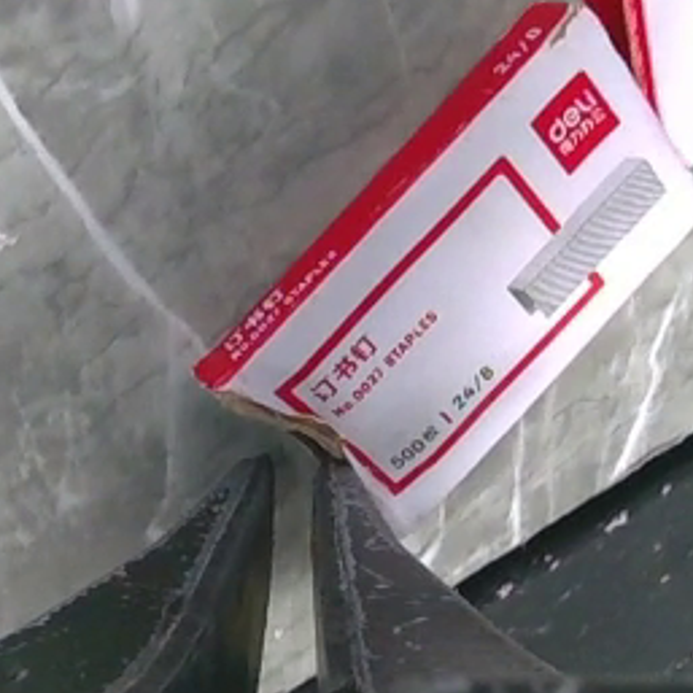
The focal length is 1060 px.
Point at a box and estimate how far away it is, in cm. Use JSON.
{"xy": [486, 252], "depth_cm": 14.0}
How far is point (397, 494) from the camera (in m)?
0.148
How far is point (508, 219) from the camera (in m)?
0.140
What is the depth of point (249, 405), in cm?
14.0
